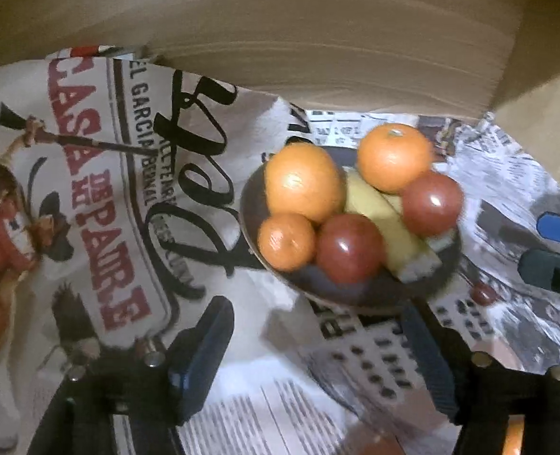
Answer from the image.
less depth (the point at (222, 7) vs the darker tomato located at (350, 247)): The darker tomato located at (350, 247)
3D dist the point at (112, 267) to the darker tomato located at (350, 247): 18 centimetres
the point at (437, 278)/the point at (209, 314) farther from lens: The point at (437, 278)
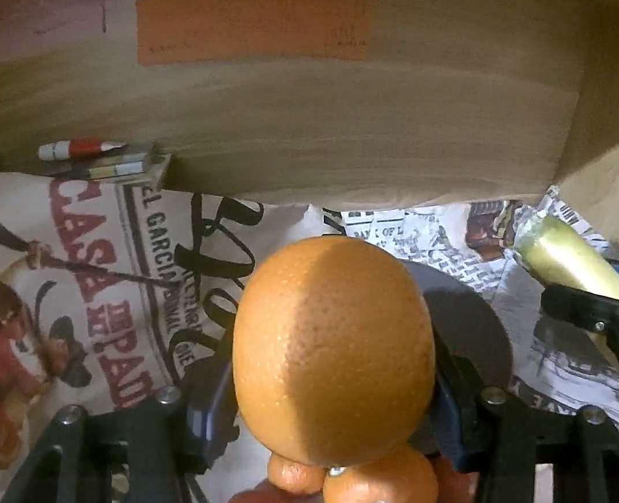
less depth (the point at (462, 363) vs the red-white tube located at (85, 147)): The point at (462, 363)
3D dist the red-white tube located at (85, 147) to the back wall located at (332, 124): 23 centimetres
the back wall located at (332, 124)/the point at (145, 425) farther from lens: The back wall located at (332, 124)
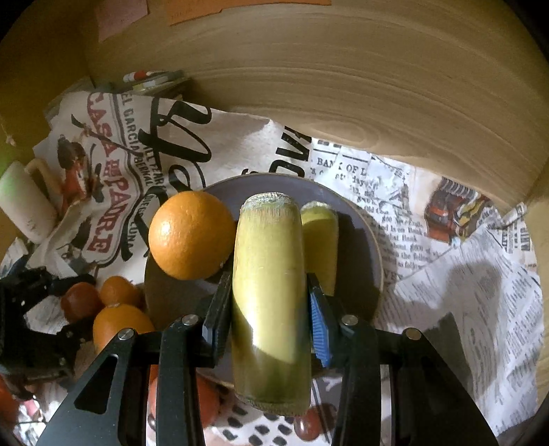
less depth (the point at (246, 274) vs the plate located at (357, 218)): The point at (246, 274)
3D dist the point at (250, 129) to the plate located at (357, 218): 15 centimetres
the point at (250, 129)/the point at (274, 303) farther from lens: The point at (250, 129)
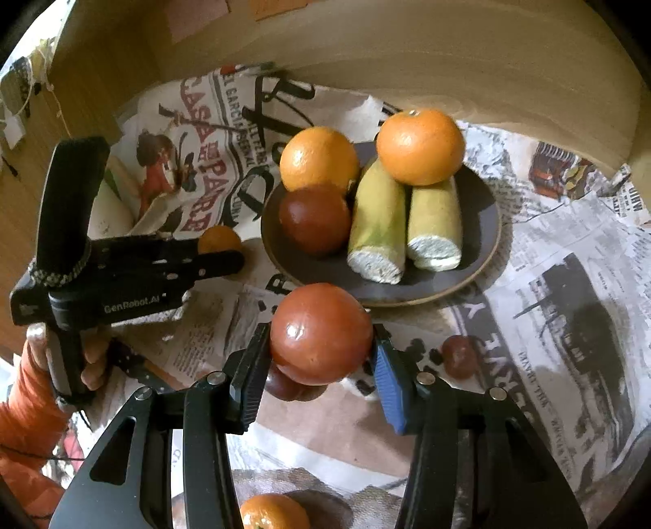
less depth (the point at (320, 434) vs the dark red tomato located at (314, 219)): The point at (320, 434)
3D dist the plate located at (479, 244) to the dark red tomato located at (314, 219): 11 centimetres
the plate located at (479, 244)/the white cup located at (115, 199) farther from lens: The white cup
